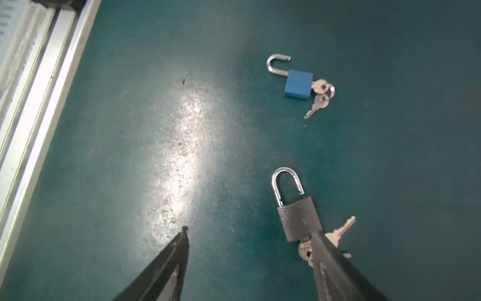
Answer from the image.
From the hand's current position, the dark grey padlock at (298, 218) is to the right.
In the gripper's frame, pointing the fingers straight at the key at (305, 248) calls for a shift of 51 mm right and 56 mm down.
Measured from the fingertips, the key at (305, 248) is 82 mm away.
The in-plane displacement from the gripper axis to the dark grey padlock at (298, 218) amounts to 44 mm right and 33 mm down.
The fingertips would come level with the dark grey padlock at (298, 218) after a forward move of 43 mm.
